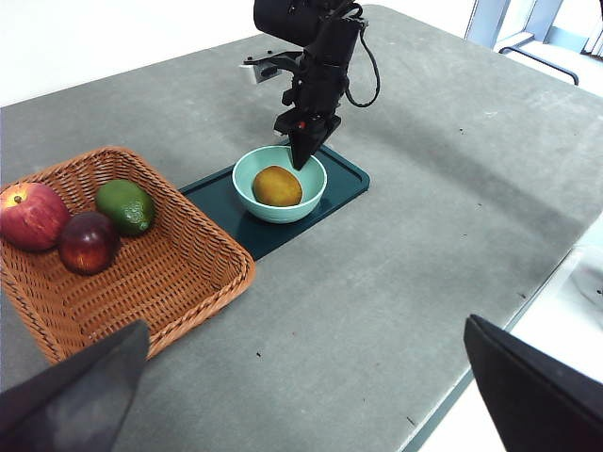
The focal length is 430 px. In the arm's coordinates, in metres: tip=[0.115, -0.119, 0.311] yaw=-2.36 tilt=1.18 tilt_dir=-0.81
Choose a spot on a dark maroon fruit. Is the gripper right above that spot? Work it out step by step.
Dark maroon fruit: pixel (88, 241)
Going straight down, the gripper lands: below the picture
Gap right in the picture ~ -0.219 m
Gap up in the picture ~ 0.246 m
Picture right, in the arm's axes = (cos(yaw), sin(yaw)) = (cos(-2.36), sin(-2.36)) = (-0.710, -0.704)
Picture up, in the arm's axes = (-sin(yaw), cos(yaw)) = (0.704, -0.710)
Move = gap right * picture right + gap up * picture up = -0.219 * (-0.710, -0.704) + 0.246 * (0.704, -0.710) = (0.329, -0.020) m
New position = tip + move = (0.115, -0.119) + (0.329, -0.020) = (0.444, -0.139) m
Distance to move = sqrt(0.329**2 + (-0.020)**2) = 0.330 m
Lined up (within 0.02 m)? 0.330 >= 0.02, so no
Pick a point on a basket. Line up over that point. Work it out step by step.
Basket: pixel (180, 268)
Going straight down, the gripper lands: below the picture
Gap right in the picture ~ -0.137 m
Gap up in the picture ~ 0.260 m
Picture right, in the arm's axes = (cos(yaw), sin(yaw)) = (cos(-2.36), sin(-2.36)) = (-0.710, -0.704)
Picture up, in the arm's axes = (-sin(yaw), cos(yaw)) = (0.704, -0.710)
Move = gap right * picture right + gap up * picture up = -0.137 * (-0.710, -0.704) + 0.260 * (0.704, -0.710) = (0.280, -0.088) m
New position = tip + move = (0.115, -0.119) + (0.280, -0.088) = (0.395, -0.207) m
Distance to move = sqrt(0.280**2 + (-0.088)**2) = 0.294 m
Already lined up (within 0.02 m)? 0.294 >= 0.02, so no
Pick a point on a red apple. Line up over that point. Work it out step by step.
Red apple: pixel (33, 215)
Going straight down, the gripper lands: below the picture
Gap right in the picture ~ -0.280 m
Gap up in the picture ~ 0.268 m
Picture right, in the arm's axes = (cos(yaw), sin(yaw)) = (cos(-2.36), sin(-2.36)) = (-0.710, -0.704)
Picture up, in the arm's axes = (-sin(yaw), cos(yaw)) = (0.704, -0.710)
Move = gap right * picture right + gap up * picture up = -0.280 * (-0.710, -0.704) + 0.268 * (0.704, -0.710) = (0.387, 0.007) m
New position = tip + move = (0.115, -0.119) + (0.387, 0.007) = (0.502, -0.112) m
Distance to move = sqrt(0.387**2 + 0.007**2) = 0.387 m
Already lined up (within 0.02 m)? 0.387 >= 0.02, so no
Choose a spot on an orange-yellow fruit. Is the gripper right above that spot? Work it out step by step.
Orange-yellow fruit: pixel (278, 186)
Going straight down, the gripper lands: below the picture
Gap right in the picture ~ -0.030 m
Gap up in the picture ~ 0.366 m
Picture right, in the arm's axes = (cos(yaw), sin(yaw)) = (cos(-2.36), sin(-2.36)) = (-0.710, -0.704)
Picture up, in the arm's axes = (-sin(yaw), cos(yaw)) = (0.704, -0.710)
Move = gap right * picture right + gap up * picture up = -0.030 * (-0.710, -0.704) + 0.366 * (0.704, -0.710) = (0.279, -0.239) m
New position = tip + move = (0.115, -0.119) + (0.279, -0.239) = (0.394, -0.358) m
Distance to move = sqrt(0.279**2 + (-0.239)**2) = 0.367 m
Lined up (within 0.02 m)? 0.367 >= 0.02, so no
